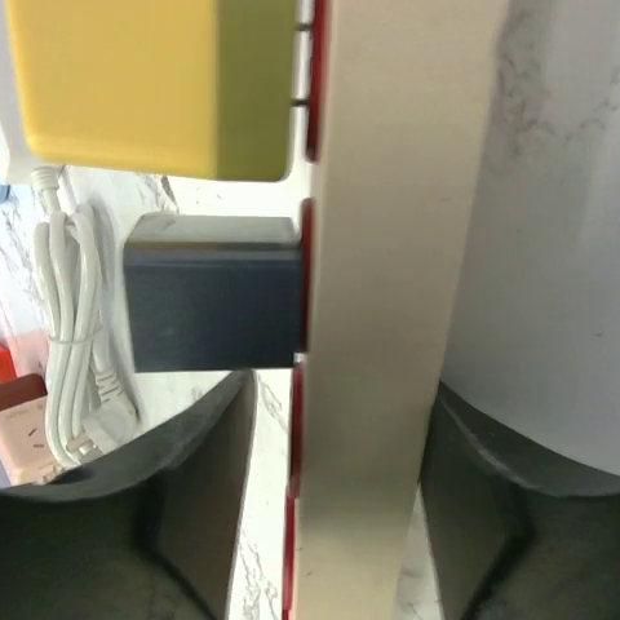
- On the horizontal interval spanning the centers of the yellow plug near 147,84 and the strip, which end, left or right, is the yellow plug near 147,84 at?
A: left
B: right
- A
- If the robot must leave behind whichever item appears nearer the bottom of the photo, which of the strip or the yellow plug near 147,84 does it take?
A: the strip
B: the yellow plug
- B
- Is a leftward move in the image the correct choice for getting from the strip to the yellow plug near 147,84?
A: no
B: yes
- B
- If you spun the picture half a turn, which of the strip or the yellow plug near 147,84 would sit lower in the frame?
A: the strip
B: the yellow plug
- B
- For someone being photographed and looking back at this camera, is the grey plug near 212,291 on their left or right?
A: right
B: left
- A
